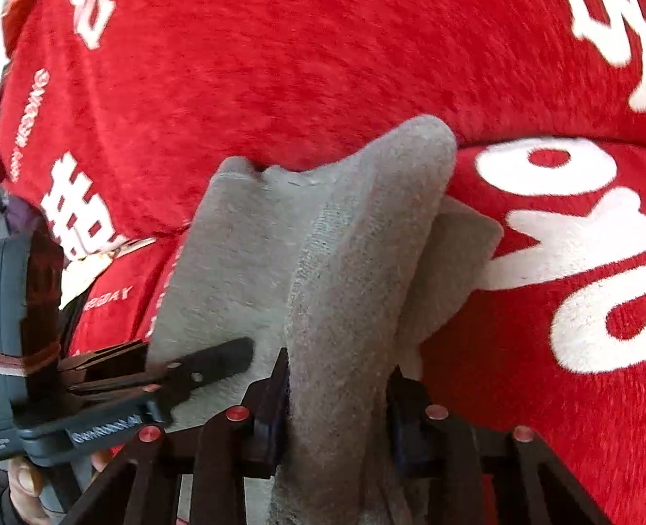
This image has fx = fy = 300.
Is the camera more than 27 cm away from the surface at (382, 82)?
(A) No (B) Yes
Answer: (A) No
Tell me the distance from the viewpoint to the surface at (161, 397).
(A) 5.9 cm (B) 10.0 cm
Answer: (B) 10.0 cm
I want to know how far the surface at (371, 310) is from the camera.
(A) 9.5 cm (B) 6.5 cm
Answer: (A) 9.5 cm
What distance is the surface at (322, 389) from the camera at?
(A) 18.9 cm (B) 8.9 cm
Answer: (B) 8.9 cm
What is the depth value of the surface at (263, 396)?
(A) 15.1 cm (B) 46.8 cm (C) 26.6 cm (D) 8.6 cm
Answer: (D) 8.6 cm
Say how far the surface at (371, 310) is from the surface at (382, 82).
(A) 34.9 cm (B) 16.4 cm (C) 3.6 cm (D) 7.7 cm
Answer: (B) 16.4 cm
